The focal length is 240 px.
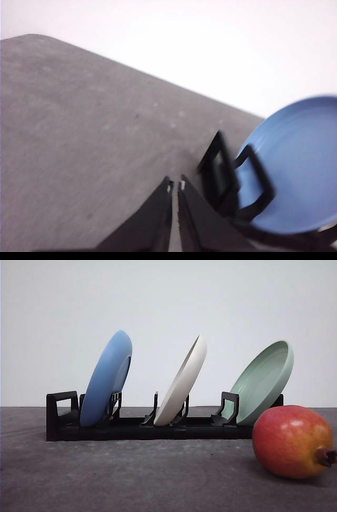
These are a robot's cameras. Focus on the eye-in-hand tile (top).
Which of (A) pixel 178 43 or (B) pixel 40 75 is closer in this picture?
(B) pixel 40 75

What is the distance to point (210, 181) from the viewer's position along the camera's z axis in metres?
0.35

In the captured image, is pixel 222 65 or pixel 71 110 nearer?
pixel 71 110

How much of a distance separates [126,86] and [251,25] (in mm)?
373

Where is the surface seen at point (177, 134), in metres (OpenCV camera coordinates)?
(0.005, 0.018, 0.475)

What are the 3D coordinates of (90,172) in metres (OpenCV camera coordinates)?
(-0.108, 0.061, 0.307)

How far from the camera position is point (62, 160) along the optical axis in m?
0.31

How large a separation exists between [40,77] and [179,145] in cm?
30.1

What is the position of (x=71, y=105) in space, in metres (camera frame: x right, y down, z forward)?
(-0.184, -0.036, 0.425)

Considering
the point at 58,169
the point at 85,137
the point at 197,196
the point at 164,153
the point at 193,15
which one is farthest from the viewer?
the point at 193,15

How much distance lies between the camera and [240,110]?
0.76m

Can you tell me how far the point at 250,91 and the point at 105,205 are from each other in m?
0.59

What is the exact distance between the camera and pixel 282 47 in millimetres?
672

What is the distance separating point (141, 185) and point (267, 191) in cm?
16.0

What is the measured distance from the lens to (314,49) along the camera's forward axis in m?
0.67

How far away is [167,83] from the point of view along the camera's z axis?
2.359ft

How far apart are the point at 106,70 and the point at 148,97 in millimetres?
148

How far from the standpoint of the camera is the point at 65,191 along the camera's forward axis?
27.0 cm

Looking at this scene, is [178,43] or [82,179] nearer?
[82,179]

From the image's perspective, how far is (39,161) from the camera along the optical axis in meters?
0.29

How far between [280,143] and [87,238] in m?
0.30

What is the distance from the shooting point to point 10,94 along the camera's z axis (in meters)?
0.39

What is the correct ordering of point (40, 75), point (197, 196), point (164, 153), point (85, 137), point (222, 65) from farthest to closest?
point (222, 65) > point (40, 75) > point (164, 153) > point (85, 137) > point (197, 196)
